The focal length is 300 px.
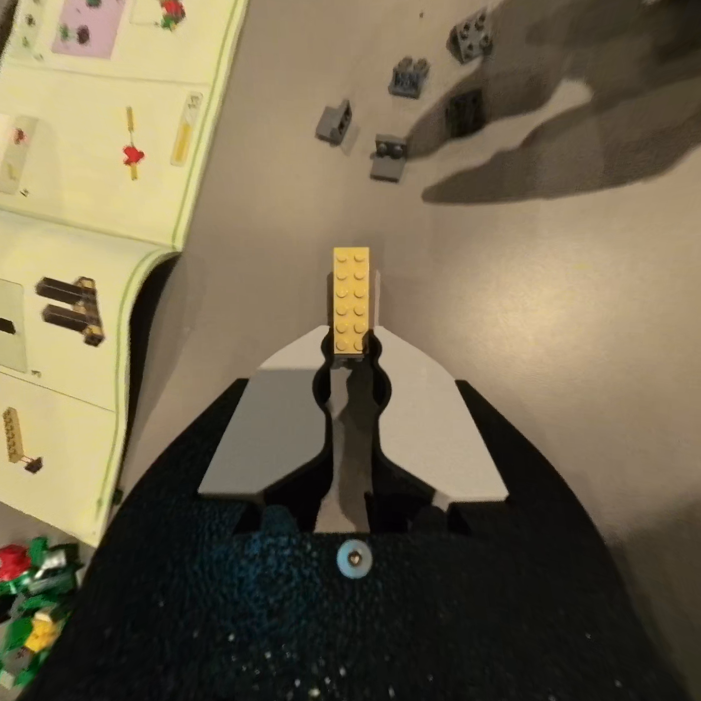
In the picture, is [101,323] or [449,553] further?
[101,323]

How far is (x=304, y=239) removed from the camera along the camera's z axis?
6.66 inches

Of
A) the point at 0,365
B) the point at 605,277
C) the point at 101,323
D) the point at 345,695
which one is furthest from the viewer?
the point at 0,365

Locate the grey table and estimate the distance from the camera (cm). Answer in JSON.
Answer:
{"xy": [535, 341], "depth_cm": 14.4}

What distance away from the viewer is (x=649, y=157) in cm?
13.9

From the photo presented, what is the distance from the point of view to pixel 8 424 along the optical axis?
0.193m

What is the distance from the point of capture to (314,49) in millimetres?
174

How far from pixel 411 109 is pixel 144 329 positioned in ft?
0.656

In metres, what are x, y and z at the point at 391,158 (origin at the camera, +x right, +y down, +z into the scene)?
(0.022, -0.103, 0.159)

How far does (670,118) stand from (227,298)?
237 millimetres

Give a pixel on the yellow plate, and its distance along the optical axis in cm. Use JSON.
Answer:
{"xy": [351, 301], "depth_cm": 13.6}

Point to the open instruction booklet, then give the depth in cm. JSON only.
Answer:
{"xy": [95, 156], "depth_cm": 19.5}

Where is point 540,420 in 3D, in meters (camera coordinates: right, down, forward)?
(0.090, 0.033, 0.142)

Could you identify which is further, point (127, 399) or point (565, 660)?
point (127, 399)

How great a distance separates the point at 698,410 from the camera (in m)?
0.130

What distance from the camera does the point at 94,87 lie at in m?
0.198

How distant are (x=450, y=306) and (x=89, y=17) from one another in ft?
1.011

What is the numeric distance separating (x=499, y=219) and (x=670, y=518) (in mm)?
155

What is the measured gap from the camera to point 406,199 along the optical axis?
0.524 ft

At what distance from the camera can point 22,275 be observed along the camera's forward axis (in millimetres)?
172
